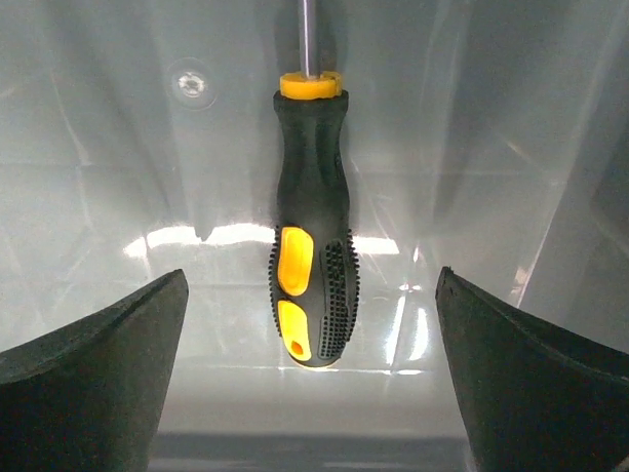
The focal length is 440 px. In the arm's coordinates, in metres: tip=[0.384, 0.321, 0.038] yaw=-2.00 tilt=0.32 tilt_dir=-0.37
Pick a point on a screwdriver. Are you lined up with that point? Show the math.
Screwdriver: at (312, 248)
Going straight down, the gripper lands at: (310, 280)
Error right in the image ≈ 0.001 m
Error up in the image ≈ 0.019 m
Image right, in the arm's axes = (cos(yaw), sin(yaw)) = (cos(-2.00), sin(-2.00)) = (-0.416, -0.909)
Image up, in the arm's axes = (-sin(yaw), cos(yaw)) = (0.909, -0.416)
Move = error right × image right + error up × image up = 0.001 × (-0.416, -0.909) + 0.019 × (0.909, -0.416) = (0.017, -0.009) m
Target = tip + move = (0.384, 0.321) + (0.017, -0.009) = (0.401, 0.312) m
Length of the move = √(0.017² + (-0.009)²) = 0.019 m
Lined up (within 0.02 m)? 0.019 < 0.02, so yes
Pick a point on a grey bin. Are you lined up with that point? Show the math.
Grey bin: at (32, 189)
Going straight down, the gripper lands at: (310, 280)
Error right in the image ≈ -0.095 m
Error up in the image ≈ 0.026 m
Image right, in the arm's axes = (cos(yaw), sin(yaw)) = (cos(-2.00), sin(-2.00)) = (-0.416, -0.909)
Image up, in the arm's axes = (-sin(yaw), cos(yaw)) = (0.909, -0.416)
Move = error right × image right + error up × image up = -0.095 × (-0.416, -0.909) + 0.026 × (0.909, -0.416) = (0.063, 0.076) m
Target = tip + move = (0.384, 0.321) + (0.063, 0.076) = (0.447, 0.397) m
Length of the move = √(0.063² + 0.076²) = 0.099 m
Lined up (within 0.02 m)? 0.099 ≥ 0.02, so no
